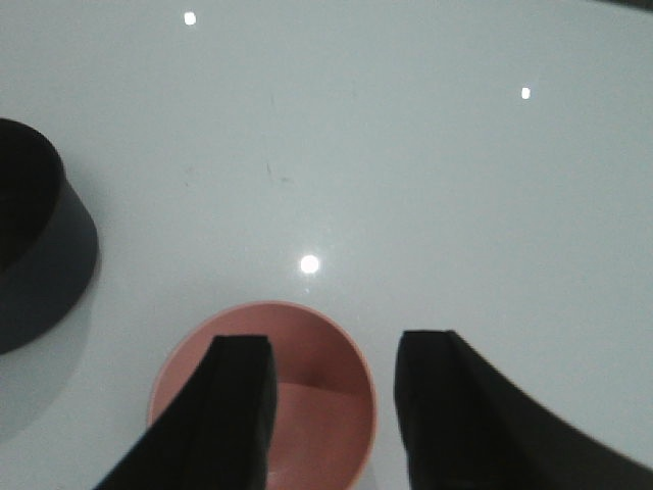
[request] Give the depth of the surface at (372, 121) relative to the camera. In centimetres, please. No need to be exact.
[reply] around 53 cm
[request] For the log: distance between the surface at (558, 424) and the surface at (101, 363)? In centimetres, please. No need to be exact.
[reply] around 36 cm
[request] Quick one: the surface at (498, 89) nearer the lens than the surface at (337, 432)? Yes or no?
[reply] no
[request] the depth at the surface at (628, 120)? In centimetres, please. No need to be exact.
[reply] around 53 cm
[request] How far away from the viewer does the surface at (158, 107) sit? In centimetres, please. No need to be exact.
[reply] around 54 cm
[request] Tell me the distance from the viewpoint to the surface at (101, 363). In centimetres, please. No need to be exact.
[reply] around 37 cm
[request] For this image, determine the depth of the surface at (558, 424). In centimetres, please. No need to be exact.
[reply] around 8 cm
